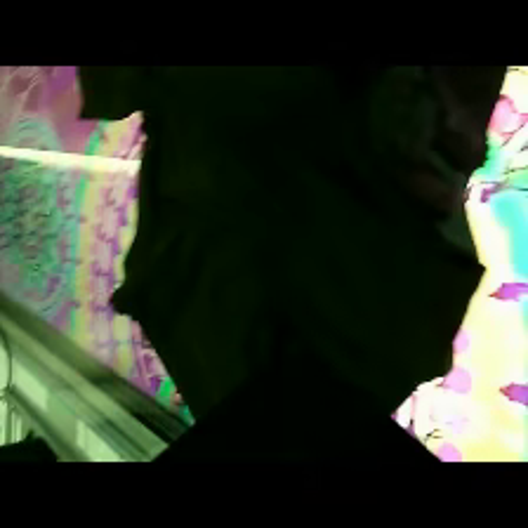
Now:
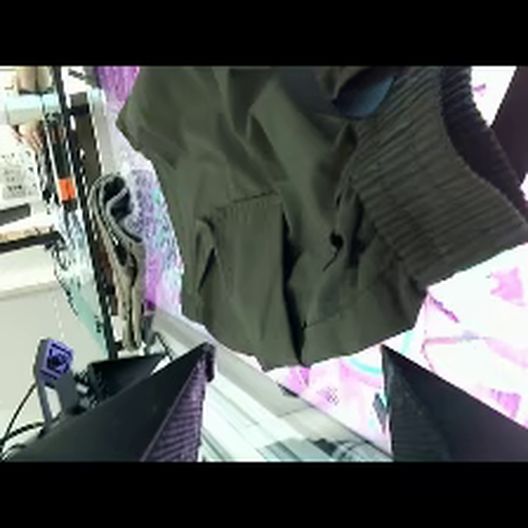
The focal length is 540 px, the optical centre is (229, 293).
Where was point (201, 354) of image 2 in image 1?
on the gripper
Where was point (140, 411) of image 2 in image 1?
on the gripper
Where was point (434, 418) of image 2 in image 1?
on the gripper
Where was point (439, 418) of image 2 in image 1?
on the gripper
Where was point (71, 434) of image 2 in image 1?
on the gripper
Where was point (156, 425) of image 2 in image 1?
on the gripper
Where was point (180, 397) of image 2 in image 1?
on the gripper
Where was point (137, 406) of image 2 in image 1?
on the gripper
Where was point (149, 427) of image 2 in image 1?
on the gripper
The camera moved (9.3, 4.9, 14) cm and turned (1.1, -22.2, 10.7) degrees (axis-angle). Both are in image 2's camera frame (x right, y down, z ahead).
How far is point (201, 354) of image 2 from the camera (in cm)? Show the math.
Same point in image 1: it moves with the camera, so can't triangulate
Estimated depth ~ 15.4 cm
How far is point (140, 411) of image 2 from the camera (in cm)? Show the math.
Same point in image 1: it moves with the camera, so can't triangulate
Estimated depth ~ 11.8 cm
